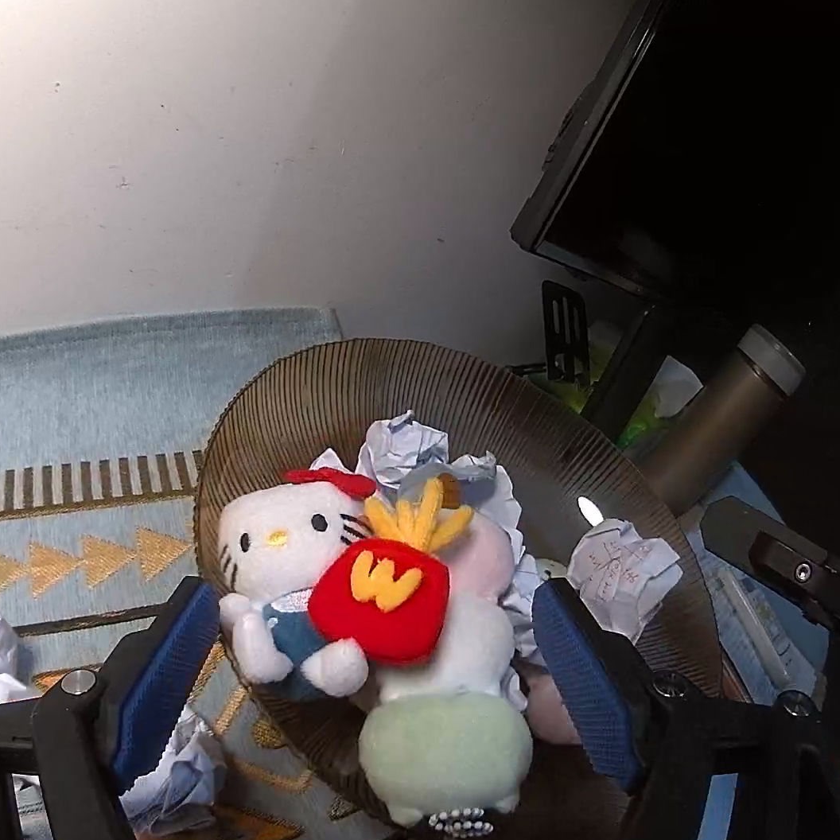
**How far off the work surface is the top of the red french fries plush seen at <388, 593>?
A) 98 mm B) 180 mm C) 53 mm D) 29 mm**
A

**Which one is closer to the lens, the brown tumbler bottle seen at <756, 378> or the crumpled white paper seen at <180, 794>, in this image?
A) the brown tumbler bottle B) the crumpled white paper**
B

